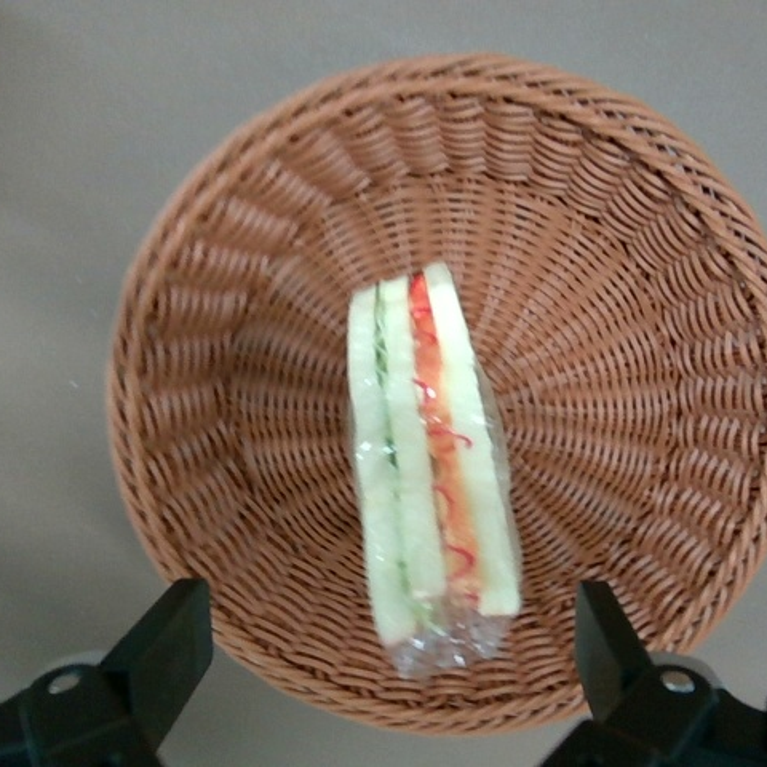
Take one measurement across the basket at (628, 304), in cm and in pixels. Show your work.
Physical size ≈ 28.9 cm
Edges: (159, 567), (753, 217)
Size in the image = √((753 - 159)² + (567 - 217)²) = 689 px
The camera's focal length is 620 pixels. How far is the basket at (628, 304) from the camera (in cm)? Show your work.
Depth = focal length × physical size / size in the image = 620 × 28.9 / 689 = 26.0 cm
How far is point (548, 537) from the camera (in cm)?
30.9
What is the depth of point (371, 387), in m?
0.24
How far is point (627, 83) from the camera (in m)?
0.28
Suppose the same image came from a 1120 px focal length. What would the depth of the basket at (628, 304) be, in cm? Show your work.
Depth = focal length × physical size / size in the image = 1120 × 28.9 / 689 = 47.0 cm
